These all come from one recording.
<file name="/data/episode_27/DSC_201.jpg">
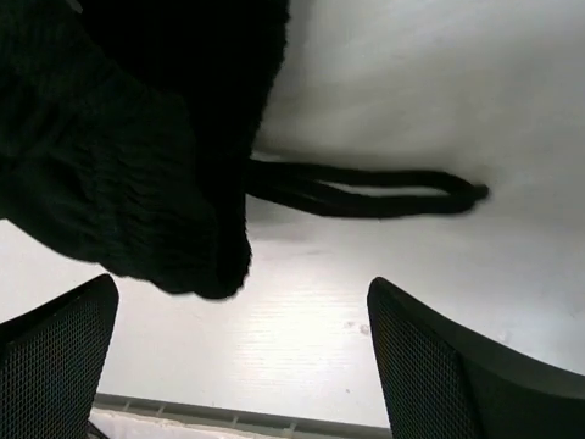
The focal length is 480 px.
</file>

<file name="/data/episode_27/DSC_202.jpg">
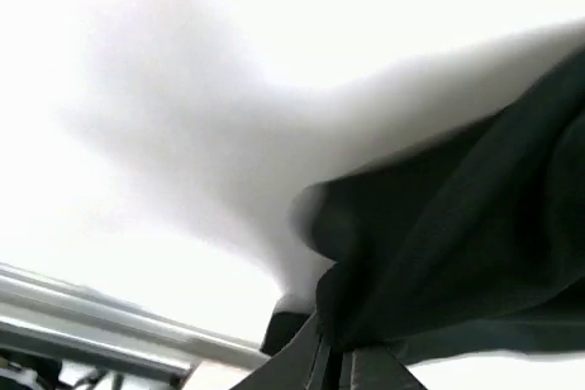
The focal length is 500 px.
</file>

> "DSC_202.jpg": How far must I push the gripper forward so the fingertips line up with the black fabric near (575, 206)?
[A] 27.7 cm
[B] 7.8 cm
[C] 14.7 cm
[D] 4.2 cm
B
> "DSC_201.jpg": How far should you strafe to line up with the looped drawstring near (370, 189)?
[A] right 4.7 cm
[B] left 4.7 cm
A
